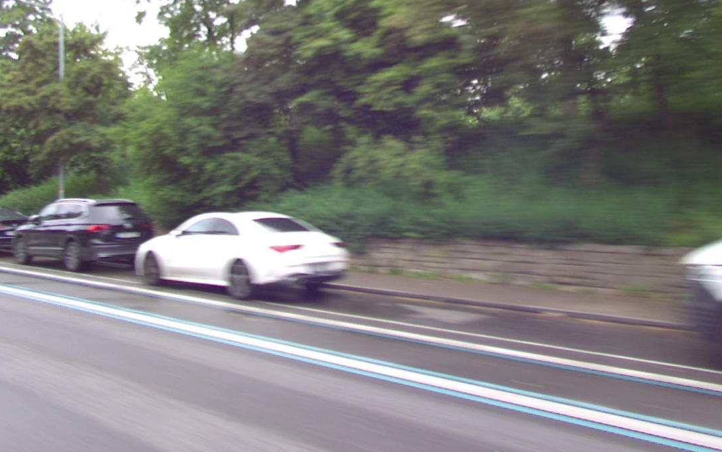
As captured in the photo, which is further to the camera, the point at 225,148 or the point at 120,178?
the point at 120,178

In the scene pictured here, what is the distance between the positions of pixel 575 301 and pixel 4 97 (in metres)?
20.4

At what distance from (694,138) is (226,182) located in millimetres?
11129

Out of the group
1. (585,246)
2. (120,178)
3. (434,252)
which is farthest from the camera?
(120,178)

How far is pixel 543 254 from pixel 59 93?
17.6m

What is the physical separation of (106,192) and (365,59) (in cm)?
1138

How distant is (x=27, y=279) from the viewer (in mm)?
13835

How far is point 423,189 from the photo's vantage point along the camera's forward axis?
1445 centimetres

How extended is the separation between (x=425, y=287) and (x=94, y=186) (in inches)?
649

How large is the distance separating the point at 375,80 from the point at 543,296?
7394mm

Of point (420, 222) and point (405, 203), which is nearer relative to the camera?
point (420, 222)

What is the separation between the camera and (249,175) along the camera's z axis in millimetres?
17029

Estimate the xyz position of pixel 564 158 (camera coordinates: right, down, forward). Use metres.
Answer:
(4.45, -1.43, 14.50)

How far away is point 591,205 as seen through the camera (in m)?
12.2

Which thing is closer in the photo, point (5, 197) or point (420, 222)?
point (420, 222)

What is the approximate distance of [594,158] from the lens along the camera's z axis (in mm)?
12556

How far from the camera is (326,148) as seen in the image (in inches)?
916

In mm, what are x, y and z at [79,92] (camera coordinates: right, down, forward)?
(-11247, -5184, 26421)

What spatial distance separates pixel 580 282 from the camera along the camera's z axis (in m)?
11.5

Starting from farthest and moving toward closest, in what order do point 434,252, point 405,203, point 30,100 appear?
point 30,100, point 405,203, point 434,252

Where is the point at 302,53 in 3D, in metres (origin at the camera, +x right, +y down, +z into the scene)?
(-1.46, -4.23, 16.67)

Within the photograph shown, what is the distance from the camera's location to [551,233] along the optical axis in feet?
39.0

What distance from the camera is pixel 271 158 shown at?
17.6 metres
